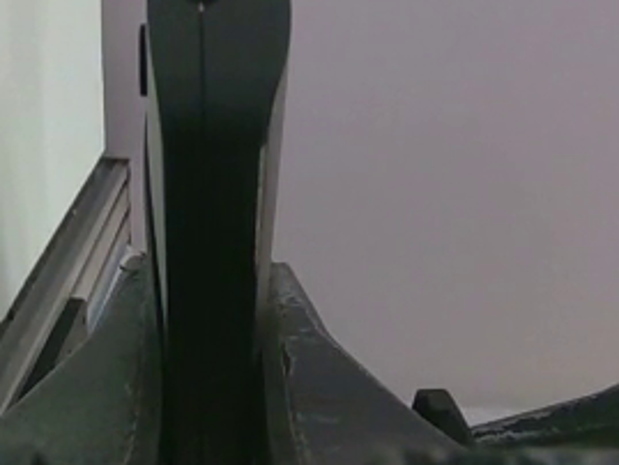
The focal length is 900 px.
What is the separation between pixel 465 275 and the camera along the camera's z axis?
80.8 centimetres

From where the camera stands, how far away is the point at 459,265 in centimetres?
80.4

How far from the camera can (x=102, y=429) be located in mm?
86

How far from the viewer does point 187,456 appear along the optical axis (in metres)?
0.109

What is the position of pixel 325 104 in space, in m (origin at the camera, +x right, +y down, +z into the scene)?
(0.012, -0.106, 0.742)

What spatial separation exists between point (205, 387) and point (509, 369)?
0.778 m

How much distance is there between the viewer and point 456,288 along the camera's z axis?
32.03 inches

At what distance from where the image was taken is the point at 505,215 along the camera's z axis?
784 millimetres

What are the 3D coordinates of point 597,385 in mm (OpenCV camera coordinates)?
(258, 136, 854)

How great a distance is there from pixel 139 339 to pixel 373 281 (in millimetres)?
704

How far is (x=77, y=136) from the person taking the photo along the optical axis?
0.584 m

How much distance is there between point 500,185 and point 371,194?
108mm

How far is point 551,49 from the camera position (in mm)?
724

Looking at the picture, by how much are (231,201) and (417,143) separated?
679mm

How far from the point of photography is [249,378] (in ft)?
0.339

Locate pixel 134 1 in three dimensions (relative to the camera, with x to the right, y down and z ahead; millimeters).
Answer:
(-142, -188, 709)

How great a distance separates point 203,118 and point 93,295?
1.955ft

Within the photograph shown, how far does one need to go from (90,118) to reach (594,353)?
50.0 centimetres
